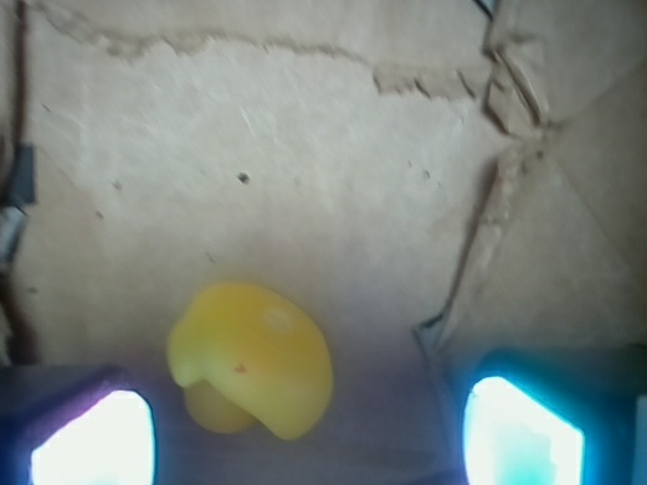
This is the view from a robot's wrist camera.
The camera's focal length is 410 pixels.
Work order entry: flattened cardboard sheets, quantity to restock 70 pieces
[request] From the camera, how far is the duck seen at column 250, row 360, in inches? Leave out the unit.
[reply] 3.1
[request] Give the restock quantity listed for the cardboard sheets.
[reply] 70 pieces
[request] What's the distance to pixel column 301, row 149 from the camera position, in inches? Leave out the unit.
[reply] 3.6
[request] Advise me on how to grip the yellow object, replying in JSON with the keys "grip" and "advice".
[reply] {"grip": "gentle", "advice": "Centre it between the fingers and close slowly, since it looks soft and rounded and could roll or squash."}
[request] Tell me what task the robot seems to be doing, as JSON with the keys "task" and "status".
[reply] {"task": "picking up a yellow rubbery object from a cardboard surface", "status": "not yet grasped"}
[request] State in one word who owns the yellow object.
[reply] Unknown
